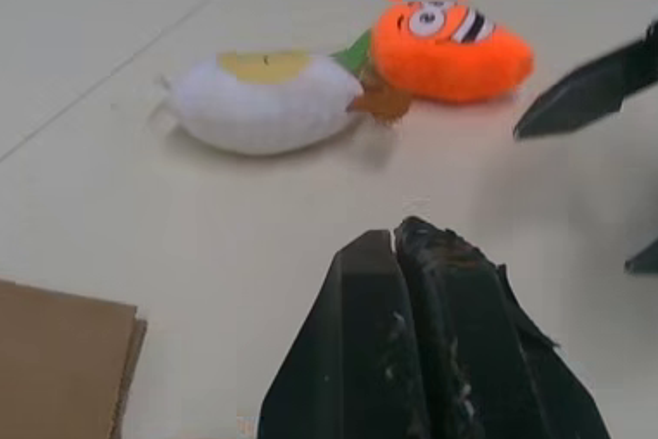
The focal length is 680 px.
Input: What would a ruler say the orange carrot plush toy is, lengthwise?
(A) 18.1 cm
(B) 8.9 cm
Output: (B)
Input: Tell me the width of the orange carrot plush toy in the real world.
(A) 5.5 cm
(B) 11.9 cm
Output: (A)
